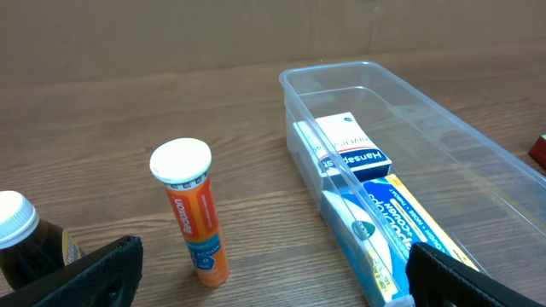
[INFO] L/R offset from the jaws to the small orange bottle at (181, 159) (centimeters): left: 5.2
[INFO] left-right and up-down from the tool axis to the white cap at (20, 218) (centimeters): left: 14.8 and down: 3.2
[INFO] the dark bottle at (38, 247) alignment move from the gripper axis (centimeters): left: 14.5 and down: 5.4
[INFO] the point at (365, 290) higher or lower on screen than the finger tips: lower
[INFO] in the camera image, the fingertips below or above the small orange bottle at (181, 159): below
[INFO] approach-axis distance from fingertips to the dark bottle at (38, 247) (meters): 0.056
